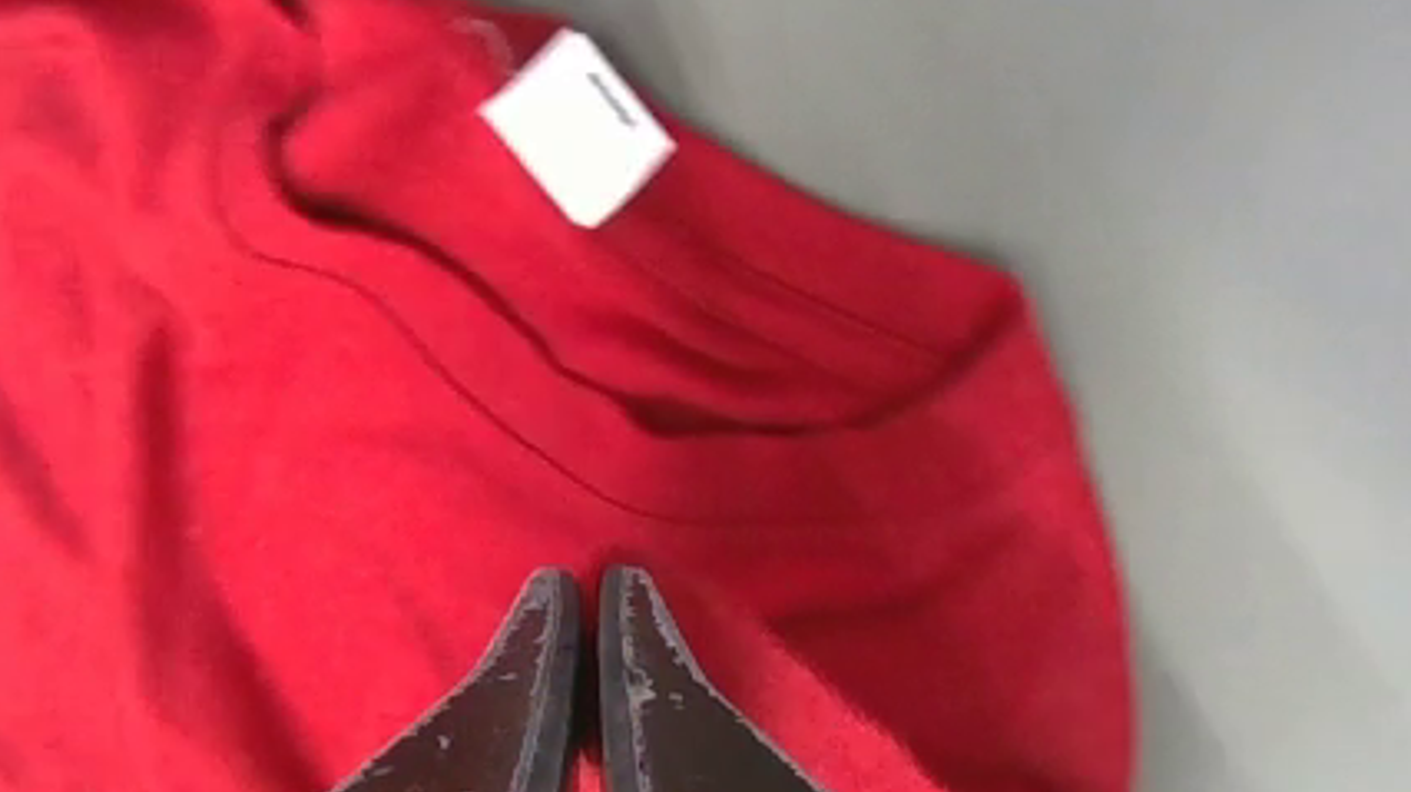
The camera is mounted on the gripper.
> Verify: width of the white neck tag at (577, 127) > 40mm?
no
